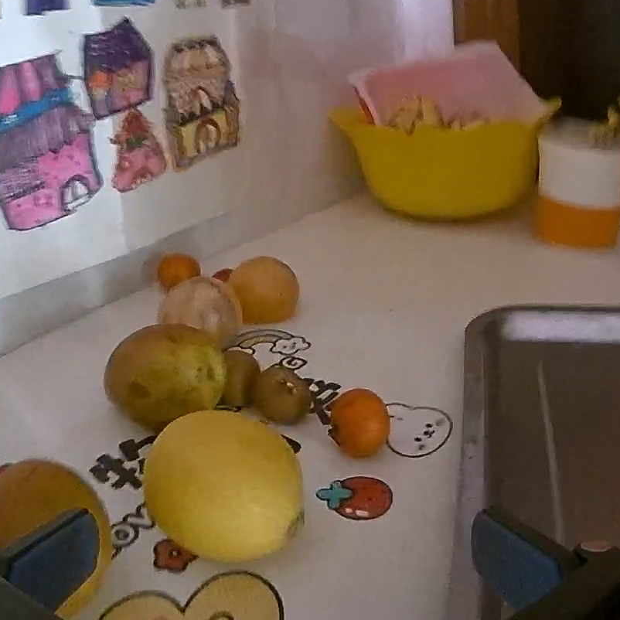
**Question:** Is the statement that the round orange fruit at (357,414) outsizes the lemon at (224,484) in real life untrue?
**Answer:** yes

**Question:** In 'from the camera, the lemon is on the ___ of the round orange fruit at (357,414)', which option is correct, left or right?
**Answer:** left

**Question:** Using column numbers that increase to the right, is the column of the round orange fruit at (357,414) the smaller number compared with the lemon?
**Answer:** no

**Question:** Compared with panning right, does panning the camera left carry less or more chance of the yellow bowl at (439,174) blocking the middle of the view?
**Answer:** less

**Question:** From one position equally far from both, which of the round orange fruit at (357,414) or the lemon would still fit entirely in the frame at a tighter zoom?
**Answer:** the round orange fruit

